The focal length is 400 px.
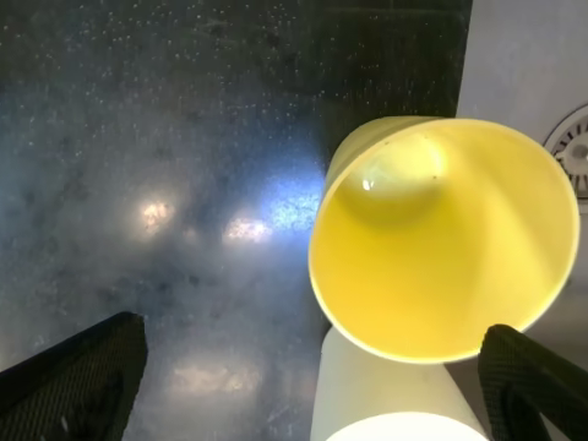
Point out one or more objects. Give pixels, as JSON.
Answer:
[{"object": "loose yellow cup", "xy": [442, 246]}]

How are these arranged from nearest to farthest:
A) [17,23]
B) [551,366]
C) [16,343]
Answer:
[551,366] < [17,23] < [16,343]

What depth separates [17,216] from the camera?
0.199 meters

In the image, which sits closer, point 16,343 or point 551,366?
point 551,366

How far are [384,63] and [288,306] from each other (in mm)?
133

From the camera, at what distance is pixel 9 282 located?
212mm

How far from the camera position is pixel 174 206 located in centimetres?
19.8

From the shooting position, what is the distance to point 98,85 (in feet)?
0.581

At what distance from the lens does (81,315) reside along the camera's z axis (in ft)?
0.721

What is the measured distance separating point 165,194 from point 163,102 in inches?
1.72

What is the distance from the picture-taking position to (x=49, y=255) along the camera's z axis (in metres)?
0.206

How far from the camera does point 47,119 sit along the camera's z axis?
0.182m

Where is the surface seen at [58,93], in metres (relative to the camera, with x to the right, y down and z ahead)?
(-0.106, -0.057, 0.178)

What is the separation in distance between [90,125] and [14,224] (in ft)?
0.226

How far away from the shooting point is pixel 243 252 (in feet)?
0.681

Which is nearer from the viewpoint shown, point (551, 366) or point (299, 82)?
point (551, 366)

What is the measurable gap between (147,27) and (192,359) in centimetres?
17.5

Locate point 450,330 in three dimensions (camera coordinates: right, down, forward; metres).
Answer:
(0.057, 0.040, 0.145)
